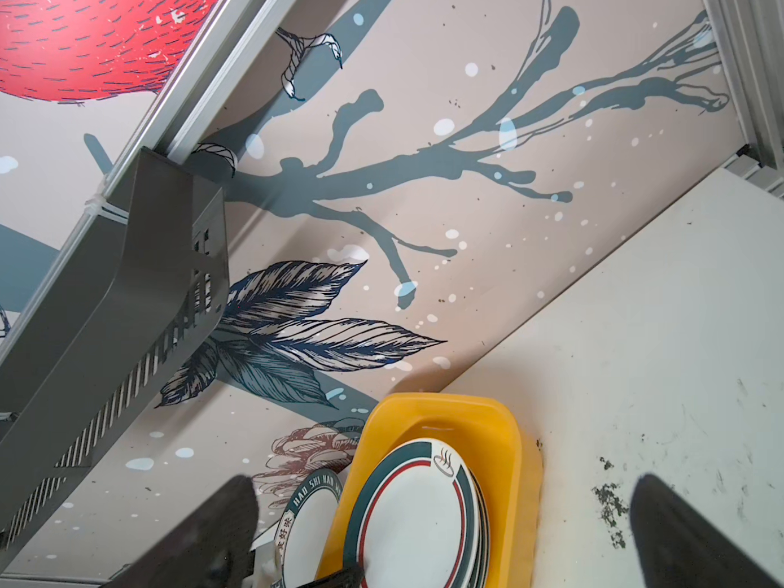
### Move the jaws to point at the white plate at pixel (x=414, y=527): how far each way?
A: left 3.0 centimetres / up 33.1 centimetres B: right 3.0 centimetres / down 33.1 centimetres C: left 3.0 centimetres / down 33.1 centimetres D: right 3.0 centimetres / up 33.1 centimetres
C

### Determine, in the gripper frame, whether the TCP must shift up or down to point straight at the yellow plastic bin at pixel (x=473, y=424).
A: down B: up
A

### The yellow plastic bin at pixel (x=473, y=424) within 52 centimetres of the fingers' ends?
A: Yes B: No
A

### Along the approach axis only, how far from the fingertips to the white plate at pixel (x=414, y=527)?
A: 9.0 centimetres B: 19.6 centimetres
B

